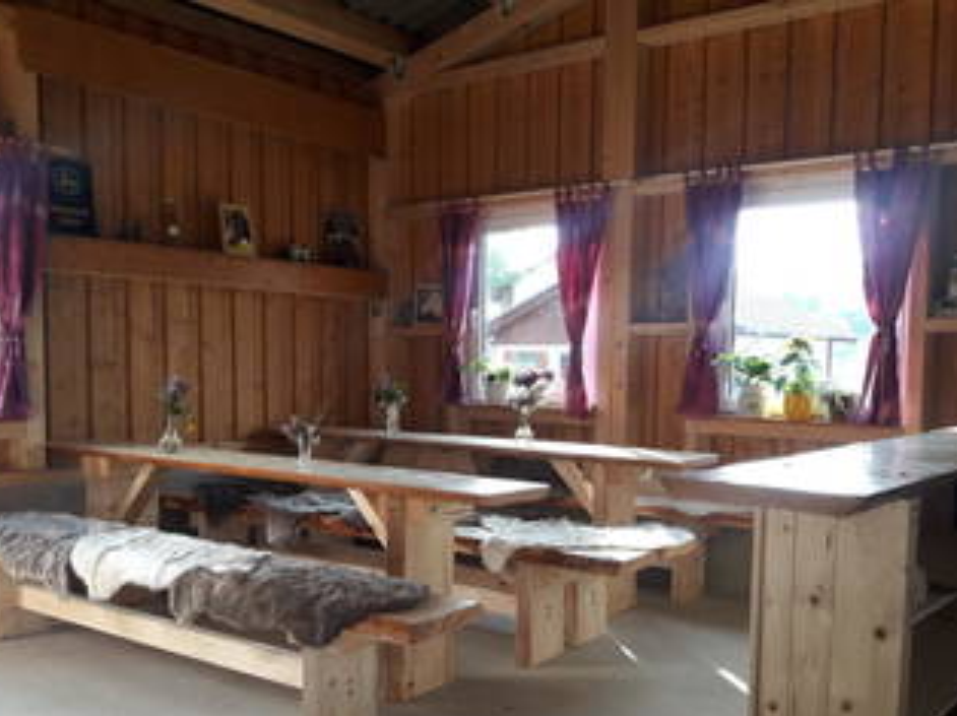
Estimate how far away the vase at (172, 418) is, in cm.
430.2
